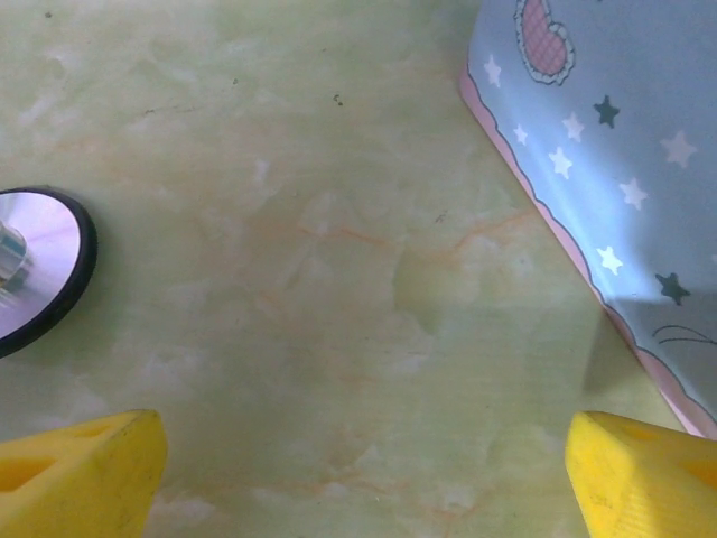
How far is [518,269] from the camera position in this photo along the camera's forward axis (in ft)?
0.353

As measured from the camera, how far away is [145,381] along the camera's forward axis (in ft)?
0.341

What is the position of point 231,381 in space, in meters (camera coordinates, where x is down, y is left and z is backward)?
(0.027, 0.030, -0.103)

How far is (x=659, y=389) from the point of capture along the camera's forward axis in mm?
99

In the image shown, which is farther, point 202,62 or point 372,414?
point 202,62

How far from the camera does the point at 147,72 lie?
0.404 feet

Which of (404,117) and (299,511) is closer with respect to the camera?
(299,511)

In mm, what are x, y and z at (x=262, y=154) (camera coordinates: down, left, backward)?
(-30, 25, -116)

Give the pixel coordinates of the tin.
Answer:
(605, 145)

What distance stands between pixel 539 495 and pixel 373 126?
0.097 meters

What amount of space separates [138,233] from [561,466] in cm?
11.6

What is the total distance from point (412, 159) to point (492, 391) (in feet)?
0.199

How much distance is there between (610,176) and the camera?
8.1 cm

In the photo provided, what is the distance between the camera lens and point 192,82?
0.122m

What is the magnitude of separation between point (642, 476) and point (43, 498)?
0.090 meters

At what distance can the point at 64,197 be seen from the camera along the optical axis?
0.111 metres

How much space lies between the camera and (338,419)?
0.101m
